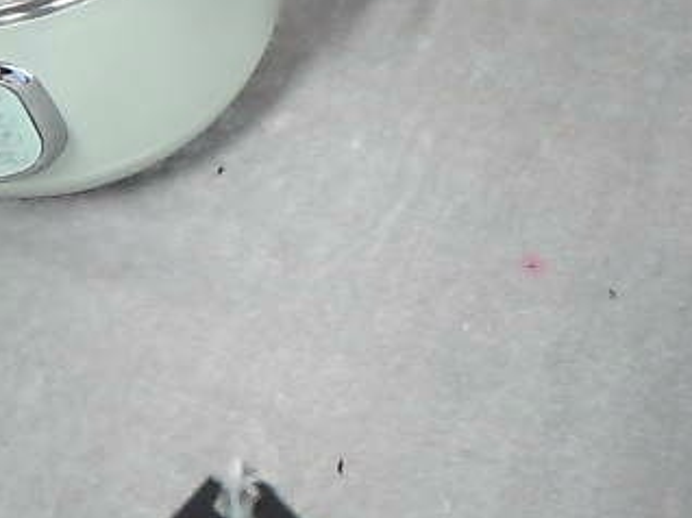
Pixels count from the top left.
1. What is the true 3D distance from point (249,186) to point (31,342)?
13.1 cm
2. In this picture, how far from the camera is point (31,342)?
44.3 cm
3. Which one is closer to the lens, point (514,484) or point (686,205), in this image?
point (514,484)
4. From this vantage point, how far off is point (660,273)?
46.5 cm
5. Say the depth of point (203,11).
41.8 cm
